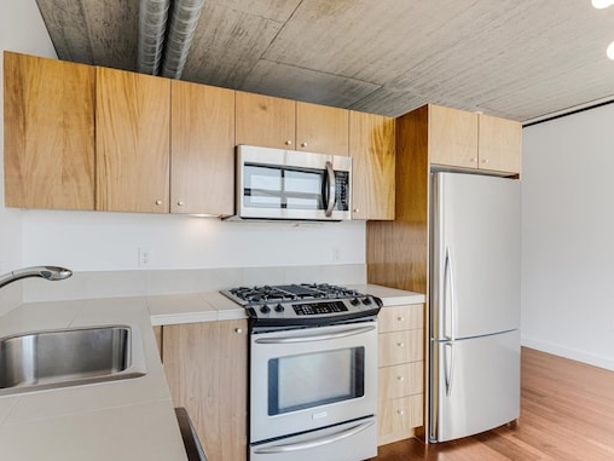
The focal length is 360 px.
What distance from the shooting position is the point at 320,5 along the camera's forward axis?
1969 millimetres

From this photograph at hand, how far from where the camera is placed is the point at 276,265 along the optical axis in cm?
272

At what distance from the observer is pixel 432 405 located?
2.43 metres

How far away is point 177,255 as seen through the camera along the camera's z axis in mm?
2371

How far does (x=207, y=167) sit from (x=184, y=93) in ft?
1.43

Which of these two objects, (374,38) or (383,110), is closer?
(374,38)

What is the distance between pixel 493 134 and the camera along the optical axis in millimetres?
2760

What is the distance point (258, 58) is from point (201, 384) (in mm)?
2091

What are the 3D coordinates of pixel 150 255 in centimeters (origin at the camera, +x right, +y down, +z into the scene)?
(-102, 17, 229)

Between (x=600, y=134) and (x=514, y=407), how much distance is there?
283 cm

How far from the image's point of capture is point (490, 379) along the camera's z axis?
8.32 feet

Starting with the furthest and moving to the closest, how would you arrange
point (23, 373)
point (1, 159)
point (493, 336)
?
point (493, 336) → point (1, 159) → point (23, 373)

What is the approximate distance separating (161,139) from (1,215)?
2.79 feet

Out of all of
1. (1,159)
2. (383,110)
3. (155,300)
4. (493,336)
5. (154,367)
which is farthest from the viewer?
(383,110)

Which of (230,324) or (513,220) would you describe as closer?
(230,324)

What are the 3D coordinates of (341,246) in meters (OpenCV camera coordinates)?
(0.28, 0.13, 3.00)

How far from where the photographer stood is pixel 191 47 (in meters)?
2.32

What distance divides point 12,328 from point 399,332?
2064 mm

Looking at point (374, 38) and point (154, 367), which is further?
point (374, 38)

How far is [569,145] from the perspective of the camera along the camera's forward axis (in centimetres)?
399

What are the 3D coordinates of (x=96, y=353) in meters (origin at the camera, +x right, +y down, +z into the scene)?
(-0.89, 0.52, 1.45)

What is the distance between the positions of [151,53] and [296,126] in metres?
0.97

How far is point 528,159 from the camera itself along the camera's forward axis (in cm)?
436
